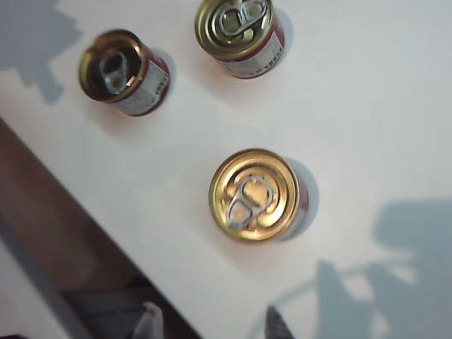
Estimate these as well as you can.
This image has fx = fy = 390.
Can you tell me the distance from the gripper's fingers to the lid at 253,188 (millimeters)? No need to be exact.
Approx. 133mm.

